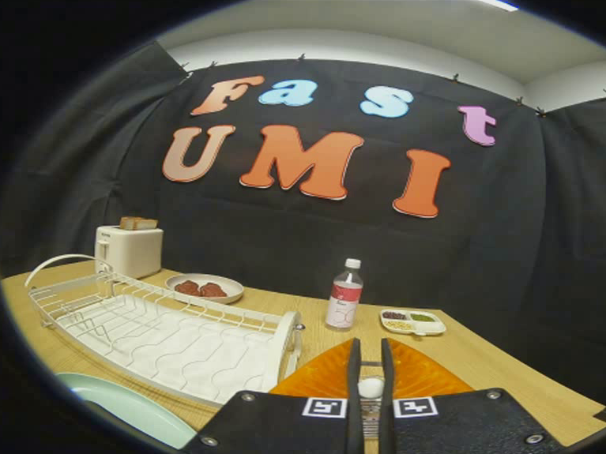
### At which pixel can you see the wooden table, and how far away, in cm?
(506, 372), 28.8 cm

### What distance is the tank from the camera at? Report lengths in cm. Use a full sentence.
I can't find the tank in this picture.

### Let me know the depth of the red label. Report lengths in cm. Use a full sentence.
The depth of the red label is 48.2 cm.

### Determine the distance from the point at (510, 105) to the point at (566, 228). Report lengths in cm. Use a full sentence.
The direct distance between the point at (510, 105) and the point at (566, 228) works out to 61.4 cm.

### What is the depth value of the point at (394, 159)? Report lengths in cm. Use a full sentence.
The distance from the camera to the point at (394, 159) is 72.9 cm.

